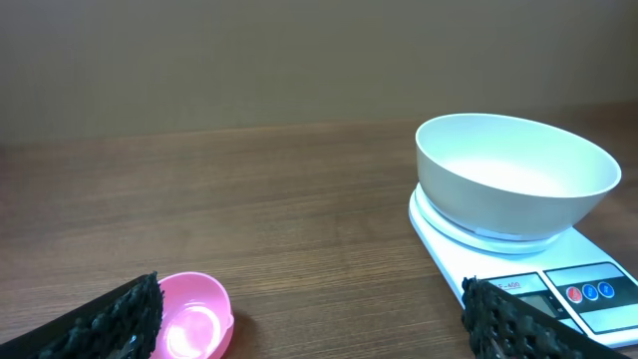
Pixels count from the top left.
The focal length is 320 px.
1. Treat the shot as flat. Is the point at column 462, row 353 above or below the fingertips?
below
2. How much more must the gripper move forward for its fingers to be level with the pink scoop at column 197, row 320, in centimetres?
10.5 centimetres
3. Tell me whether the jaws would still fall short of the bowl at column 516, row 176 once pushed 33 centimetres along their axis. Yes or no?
no
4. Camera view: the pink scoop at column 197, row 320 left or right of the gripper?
left
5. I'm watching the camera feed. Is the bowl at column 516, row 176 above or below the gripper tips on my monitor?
above
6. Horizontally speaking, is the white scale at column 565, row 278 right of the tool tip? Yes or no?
yes
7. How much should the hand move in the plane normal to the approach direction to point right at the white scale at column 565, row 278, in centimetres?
20.9 centimetres right, 12.2 centimetres down
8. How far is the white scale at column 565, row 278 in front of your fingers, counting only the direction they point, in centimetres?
13.7 centimetres
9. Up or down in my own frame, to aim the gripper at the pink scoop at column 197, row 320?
down
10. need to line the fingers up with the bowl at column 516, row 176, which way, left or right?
right
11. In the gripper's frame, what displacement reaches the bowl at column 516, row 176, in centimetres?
21.9 centimetres right, 8.0 centimetres down, 25.2 centimetres forward
